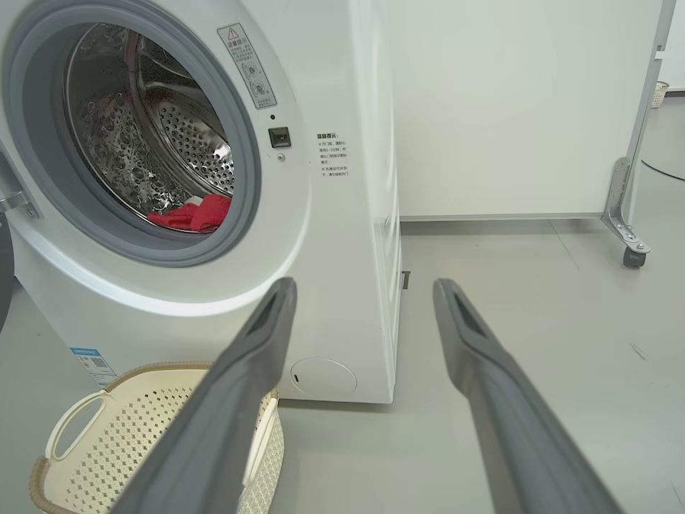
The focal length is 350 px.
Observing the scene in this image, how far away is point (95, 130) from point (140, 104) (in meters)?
0.159

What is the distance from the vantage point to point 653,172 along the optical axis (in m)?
1.282

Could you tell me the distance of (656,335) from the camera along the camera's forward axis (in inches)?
24.92

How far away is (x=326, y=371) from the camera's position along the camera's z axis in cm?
52.8

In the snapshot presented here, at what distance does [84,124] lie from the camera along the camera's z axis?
0.538 metres

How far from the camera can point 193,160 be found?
80.5 cm

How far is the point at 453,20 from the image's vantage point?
0.747 meters

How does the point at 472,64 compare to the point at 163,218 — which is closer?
the point at 163,218

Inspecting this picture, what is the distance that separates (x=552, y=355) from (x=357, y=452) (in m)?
0.403

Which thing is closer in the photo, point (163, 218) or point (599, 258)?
point (163, 218)

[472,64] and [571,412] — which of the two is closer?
[571,412]

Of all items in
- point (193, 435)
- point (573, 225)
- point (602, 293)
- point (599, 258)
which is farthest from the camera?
point (573, 225)

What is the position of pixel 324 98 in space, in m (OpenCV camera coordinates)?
(-0.017, -0.145, 0.333)

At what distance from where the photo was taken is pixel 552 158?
85.9cm

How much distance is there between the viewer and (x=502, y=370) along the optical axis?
0.245 feet

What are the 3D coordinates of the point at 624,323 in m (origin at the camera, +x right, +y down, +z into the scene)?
(0.564, 0.131, 0.670)

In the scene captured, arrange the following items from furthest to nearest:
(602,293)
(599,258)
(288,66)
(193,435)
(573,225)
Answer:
(573,225) > (599,258) > (602,293) > (288,66) > (193,435)

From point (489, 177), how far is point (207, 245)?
73.9cm

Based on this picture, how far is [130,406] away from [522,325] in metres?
0.722

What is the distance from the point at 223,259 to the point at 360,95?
0.267 m

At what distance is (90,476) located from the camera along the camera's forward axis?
0.446m

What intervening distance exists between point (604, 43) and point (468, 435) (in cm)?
81.5

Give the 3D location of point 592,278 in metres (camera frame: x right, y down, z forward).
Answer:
(0.586, 0.049, 0.800)
